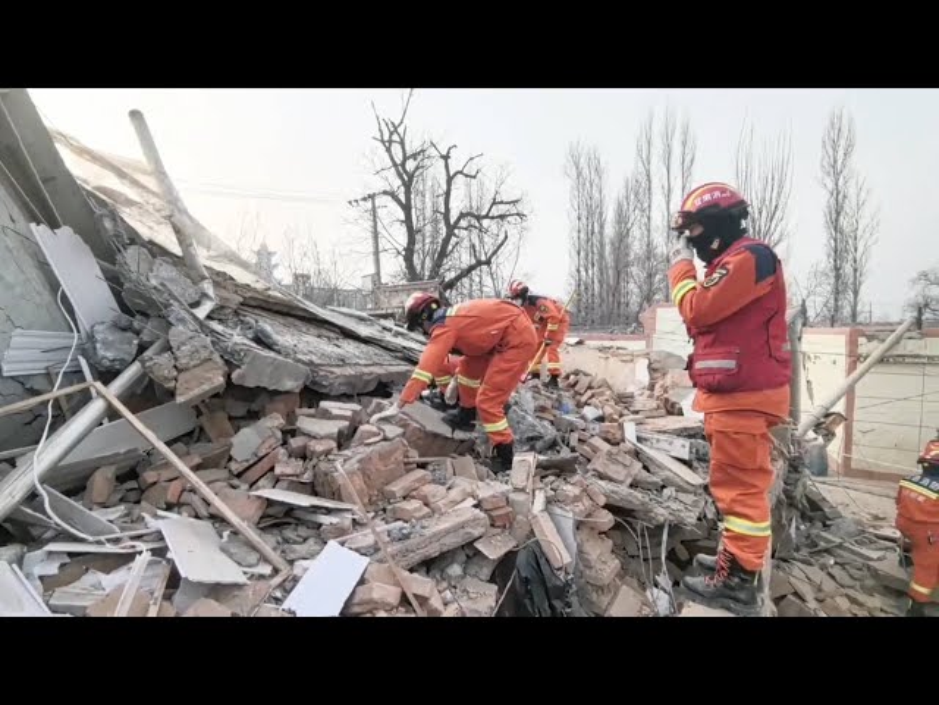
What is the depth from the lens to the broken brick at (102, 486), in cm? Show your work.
Edge pixels: (108, 465), (93, 506)
Actual span parallel to the image plane ~ 24.6 cm
Apparent span = sqrt((108 - 93)**2 + (506 - 465)**2) = 44 px
Focal length ~ 480 px
Distance from the camera = focal length * actual span / apparent span = 480 * 24.6 / 44 = 268.4 cm
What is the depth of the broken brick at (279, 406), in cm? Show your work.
Edge pixels: (264, 406), (299, 406)
Actual span parallel to the image plane ~ 26.1 cm
Apparent span = 299 - 264 = 35 px
Distance from the camera = focal length * actual span / apparent span = 480 * 26.1 / 35 = 357.9 cm
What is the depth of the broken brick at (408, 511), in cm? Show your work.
Edge pixels: (386, 516), (431, 510)
Actual span parallel to the image plane ~ 27.0 cm
Apparent span = sqrt((431 - 386)**2 + (516 - 510)**2) = 45 px
Distance from the camera = focal length * actual span / apparent span = 480 * 27.0 / 45 = 288.0 cm
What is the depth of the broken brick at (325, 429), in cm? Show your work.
Edge pixels: (295, 424), (349, 431)
Actual span parallel to the image plane ~ 39.3 cm
Apparent span = sqrt((349 - 295)**2 + (431 - 424)**2) = 54 px
Distance from the camera = focal length * actual span / apparent span = 480 * 39.3 / 54 = 349.3 cm
